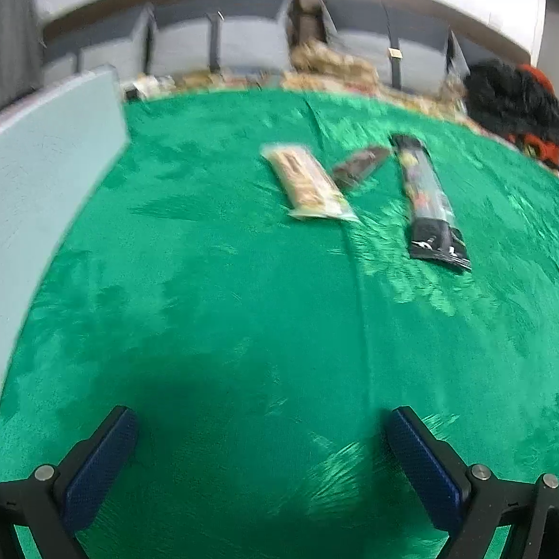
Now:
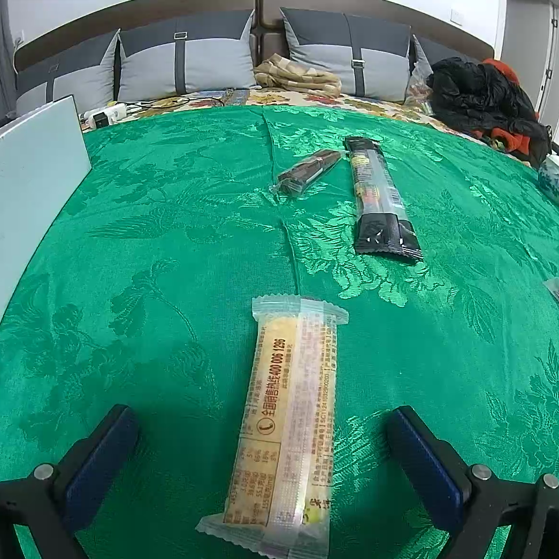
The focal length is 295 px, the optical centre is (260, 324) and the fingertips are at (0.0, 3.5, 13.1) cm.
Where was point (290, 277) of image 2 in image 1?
[349, 276]
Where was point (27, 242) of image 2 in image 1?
[63, 215]
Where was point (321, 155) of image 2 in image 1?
[373, 151]
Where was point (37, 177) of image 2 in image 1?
[75, 147]
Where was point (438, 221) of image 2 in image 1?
[481, 231]
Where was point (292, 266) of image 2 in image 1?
[351, 264]
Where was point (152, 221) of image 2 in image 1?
[200, 202]
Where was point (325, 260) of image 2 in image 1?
[381, 261]
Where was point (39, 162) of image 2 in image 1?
[79, 131]
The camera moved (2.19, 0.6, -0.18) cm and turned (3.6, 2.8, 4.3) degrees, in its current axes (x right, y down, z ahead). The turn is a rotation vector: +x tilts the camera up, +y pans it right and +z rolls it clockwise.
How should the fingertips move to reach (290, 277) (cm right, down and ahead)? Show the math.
In image 1: (349, 276)
Lens distortion: small
With the camera's turn undone = (349, 276) rotated by (-3.6, -2.8, -4.3) degrees = (330, 290)
Shift in x = 330 − 290 = 40 px
Pixels from centre = 330 − 260 = 70 px
Depth = (focal length × move right − pixels from centre × move ahead) / shift = (295 × 2.19 − 70 × (-0.18)) / 40 = (646.05 − (-12.6)) / 40 = 658.65 / 40 = 16.5 cm
Right of the camera = (x − centre x) × depth / focal length = (290 − 260) × 16.5 / 295 = 1.7 cm
Down from the camera = (y − centre y) × depth / focal length = (277 − 324) × 16.5 / 295 = -2.6 cm
Offset = (right, down, depth) − fingertips = (1.7, -2.6, 16.5) − (0.0, 3.5, 13.1) = (1.7, -6.1, 3.4) cm
Between the fingers? no
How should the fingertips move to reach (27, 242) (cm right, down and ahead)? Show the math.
In image 1: (63, 215)
Lens distortion: too large to triangulate
Depth ≈ 16.9 cm
Right of the camera ≈ -18.1 cm
Down from the camera ≈ -6.3 cm
Offset = (right, down, depth) − fingertips = (-18.1, -6.3, 16.9) − (0.0, 3.5, 13.1) = (-18.1, -9.8, 3.8) cm
Between the fingers? no
